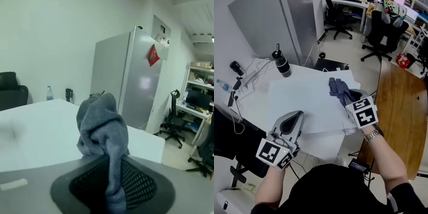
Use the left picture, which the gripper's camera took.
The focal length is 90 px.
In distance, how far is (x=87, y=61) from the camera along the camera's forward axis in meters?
1.06

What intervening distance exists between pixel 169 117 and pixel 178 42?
4.964 feet

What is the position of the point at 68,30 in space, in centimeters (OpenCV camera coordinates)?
(-44.3, -83.5, 84.2)

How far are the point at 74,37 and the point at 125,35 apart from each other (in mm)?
638

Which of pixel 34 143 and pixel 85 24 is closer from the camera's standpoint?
pixel 34 143

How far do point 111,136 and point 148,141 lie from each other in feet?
0.44

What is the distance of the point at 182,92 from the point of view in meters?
2.20

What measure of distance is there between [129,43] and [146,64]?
22.1 centimetres

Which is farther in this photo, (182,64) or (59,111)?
(182,64)

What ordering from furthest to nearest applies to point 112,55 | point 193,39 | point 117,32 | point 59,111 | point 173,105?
point 193,39 → point 173,105 → point 117,32 → point 112,55 → point 59,111

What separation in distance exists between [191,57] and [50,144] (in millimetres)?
3591

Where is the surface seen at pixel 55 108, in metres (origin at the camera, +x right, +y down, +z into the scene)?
(-0.187, 0.004, 0.326)

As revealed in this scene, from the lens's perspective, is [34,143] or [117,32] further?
[117,32]

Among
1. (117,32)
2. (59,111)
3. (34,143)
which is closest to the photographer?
(34,143)

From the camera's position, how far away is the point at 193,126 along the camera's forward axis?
1957mm

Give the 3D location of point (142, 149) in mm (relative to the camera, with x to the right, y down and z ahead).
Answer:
(69, 85, 167)

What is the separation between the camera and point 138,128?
95.4 centimetres

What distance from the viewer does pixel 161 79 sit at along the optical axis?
1.38 m

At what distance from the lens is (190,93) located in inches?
73.38

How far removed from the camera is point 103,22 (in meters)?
0.95

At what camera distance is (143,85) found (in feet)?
2.51

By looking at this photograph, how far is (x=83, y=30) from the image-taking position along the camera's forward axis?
0.91 meters

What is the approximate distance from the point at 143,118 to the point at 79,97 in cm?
80.0
